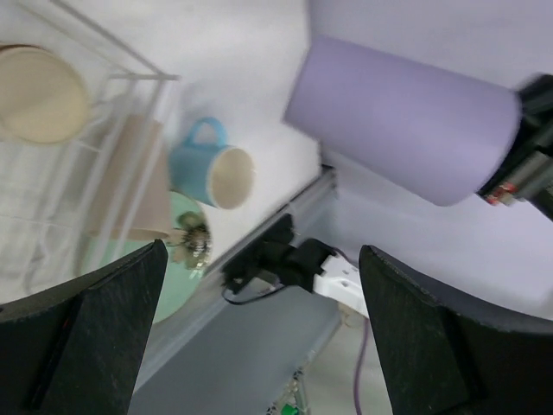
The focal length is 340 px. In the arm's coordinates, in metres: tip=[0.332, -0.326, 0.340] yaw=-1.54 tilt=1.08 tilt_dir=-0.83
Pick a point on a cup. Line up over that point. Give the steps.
Cup: pixel (210, 172)
Going straight down, the gripper lands at: (5, 175)
Offset right in the picture ≈ 0.167 m
Offset up in the picture ≈ -0.007 m
Picture right, in the arm's axes = (cos(yaw), sin(yaw)) = (cos(-1.54), sin(-1.54)) = (0.031, -1.000)
Picture up, in the arm's axes = (-sin(yaw), cos(yaw)) = (1.000, 0.031)
Move = offset right × picture right + offset up × picture up = 0.167 × (0.031, -1.000) + (-0.007) × (1.000, 0.031) = (-0.002, -0.167) m
New position = tip + move = (0.332, -0.326) + (-0.002, -0.167) = (0.330, -0.493) m
Length of the move = √((-0.002)² + (-0.167)²) = 0.167 m
Lined up already (within 0.02 m)? 0.167 ≥ 0.02, so no
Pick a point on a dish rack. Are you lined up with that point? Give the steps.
Dish rack: pixel (48, 181)
Going straight down, the gripper lands at: (5, 175)
Offset right in the picture ≈ 0.036 m
Offset up in the picture ≈ -0.011 m
Picture right, in the arm's axes = (cos(yaw), sin(yaw)) = (cos(-1.54), sin(-1.54)) = (0.031, -1.000)
Picture up, in the arm's axes = (-sin(yaw), cos(yaw)) = (1.000, 0.031)
Move = offset right × picture right + offset up × picture up = 0.036 × (0.031, -1.000) + (-0.011) × (1.000, 0.031) = (-0.010, -0.036) m
New position = tip + move = (0.332, -0.326) + (-0.010, -0.036) = (0.322, -0.362) m
Length of the move = √((-0.010)² + (-0.036)²) = 0.037 m
Lined up (within 0.02 m)? 0.037 ≥ 0.02, so no
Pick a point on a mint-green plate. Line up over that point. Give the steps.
Mint-green plate: pixel (181, 281)
Going straight down, the gripper lands at: (5, 175)
Offset right in the picture ≈ 0.192 m
Offset up in the picture ≈ -0.189 m
Picture right, in the arm's axes = (cos(yaw), sin(yaw)) = (cos(-1.54), sin(-1.54)) = (0.031, -1.000)
Picture up, in the arm's axes = (-sin(yaw), cos(yaw)) = (1.000, 0.031)
Move = offset right × picture right + offset up × picture up = 0.192 × (0.031, -1.000) + (-0.189) × (1.000, 0.031) = (-0.183, -0.198) m
New position = tip + move = (0.332, -0.326) + (-0.183, -0.198) = (0.149, -0.524) m
Length of the move = √((-0.183)² + (-0.198)²) = 0.270 m
Lined up already (within 0.02 m)? 0.270 ≥ 0.02, so no
